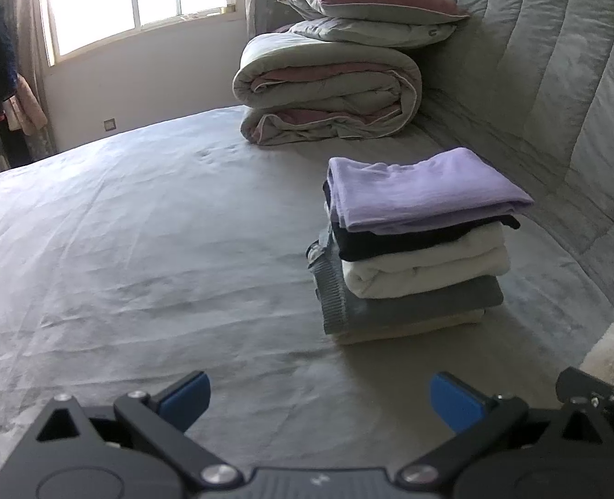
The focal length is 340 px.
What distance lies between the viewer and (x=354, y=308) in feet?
1.105

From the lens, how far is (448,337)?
0.405 metres

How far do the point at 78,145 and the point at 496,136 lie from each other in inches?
97.73

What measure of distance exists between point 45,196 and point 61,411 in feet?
3.911

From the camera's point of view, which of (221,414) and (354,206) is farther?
(221,414)

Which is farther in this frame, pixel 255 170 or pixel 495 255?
pixel 255 170

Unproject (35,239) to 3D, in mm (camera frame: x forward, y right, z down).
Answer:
(687, -701, -52)

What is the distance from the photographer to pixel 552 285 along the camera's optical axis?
1.477ft

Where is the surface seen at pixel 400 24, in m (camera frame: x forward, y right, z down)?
(0.712, 0.225, -0.578)

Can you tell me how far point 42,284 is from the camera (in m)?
0.543

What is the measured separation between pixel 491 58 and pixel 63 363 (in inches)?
44.48

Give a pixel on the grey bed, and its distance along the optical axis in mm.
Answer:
(140, 245), 615 mm

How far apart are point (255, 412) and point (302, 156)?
0.657m

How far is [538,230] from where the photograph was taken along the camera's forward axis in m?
0.552

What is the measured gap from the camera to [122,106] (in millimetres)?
1941

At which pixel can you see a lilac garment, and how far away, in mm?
[420,190], 296 mm

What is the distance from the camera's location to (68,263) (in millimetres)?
591

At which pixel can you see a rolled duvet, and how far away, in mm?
(328,93), 794 mm

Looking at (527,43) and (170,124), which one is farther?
(170,124)

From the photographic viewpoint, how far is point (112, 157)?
108.2 centimetres
